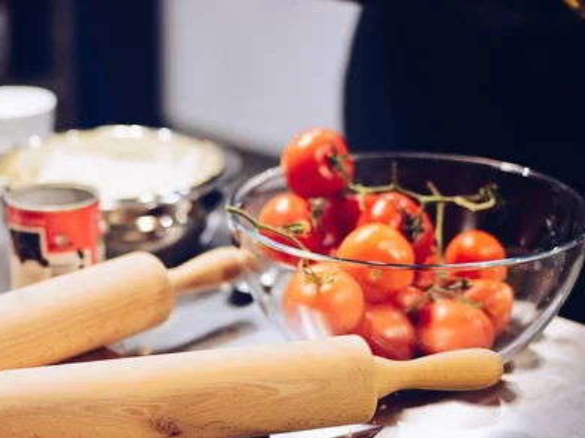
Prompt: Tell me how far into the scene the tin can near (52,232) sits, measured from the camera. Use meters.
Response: ~1.36 metres

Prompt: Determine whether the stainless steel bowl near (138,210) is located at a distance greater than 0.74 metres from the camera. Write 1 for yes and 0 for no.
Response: 1

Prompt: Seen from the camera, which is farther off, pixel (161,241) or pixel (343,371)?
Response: pixel (161,241)

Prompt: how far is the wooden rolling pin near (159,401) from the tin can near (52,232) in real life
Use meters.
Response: ~0.26 metres

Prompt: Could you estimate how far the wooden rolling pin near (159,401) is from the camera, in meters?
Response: ~1.14 metres

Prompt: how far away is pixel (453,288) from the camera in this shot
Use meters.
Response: ~1.25 metres

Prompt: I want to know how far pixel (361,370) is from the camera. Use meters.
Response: ~1.17 metres

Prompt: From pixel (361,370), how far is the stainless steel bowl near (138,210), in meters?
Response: ~0.35 metres

